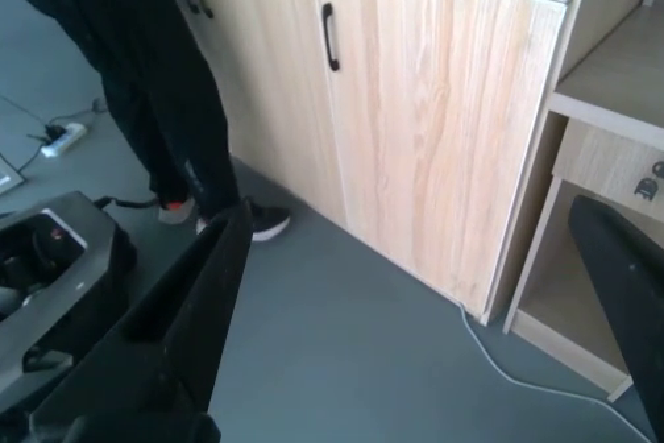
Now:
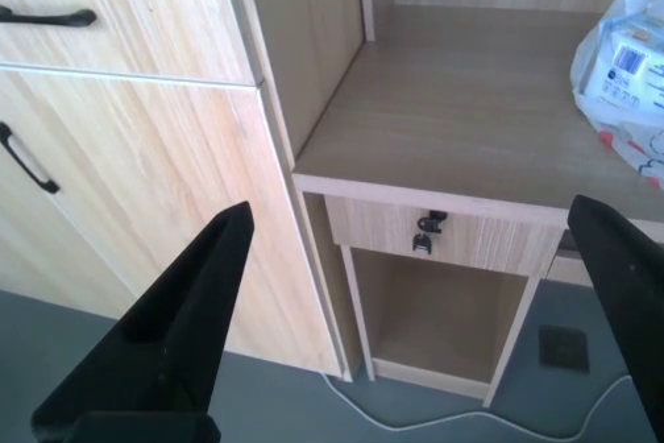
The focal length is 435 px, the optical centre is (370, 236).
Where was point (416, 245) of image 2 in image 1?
[640, 190]
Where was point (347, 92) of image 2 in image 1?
[614, 43]
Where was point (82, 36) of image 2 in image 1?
out of view
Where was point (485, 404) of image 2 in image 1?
[611, 397]
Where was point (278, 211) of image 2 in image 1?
[518, 127]
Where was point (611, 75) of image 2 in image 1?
out of view
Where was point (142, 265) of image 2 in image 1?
[366, 154]
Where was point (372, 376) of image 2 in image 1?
[506, 328]
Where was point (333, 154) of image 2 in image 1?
[593, 87]
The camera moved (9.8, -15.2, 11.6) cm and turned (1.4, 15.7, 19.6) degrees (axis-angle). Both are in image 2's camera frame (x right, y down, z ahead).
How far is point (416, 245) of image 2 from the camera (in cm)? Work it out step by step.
In image 1: (640, 190)
Lens distortion: small
Corrected for the turn = (640, 190) rotated by (-1.4, -15.7, -19.6) degrees = (472, 146)
Shift in y = 146 - 245 = -99 px
Pixels from centre = 146 - 236 = -90 px
Depth = (focal length * move down - pixels from centre * move ahead) / shift = (435 * (-15.2) - (-90) * 11.6) / (-99) = (-6612 - (-1044)) / (-99) = -5568 / (-99) = 56.2 cm
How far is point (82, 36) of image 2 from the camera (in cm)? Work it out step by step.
In image 1: out of view, so can't triangulate
Depth by eye ~ 43.6 cm
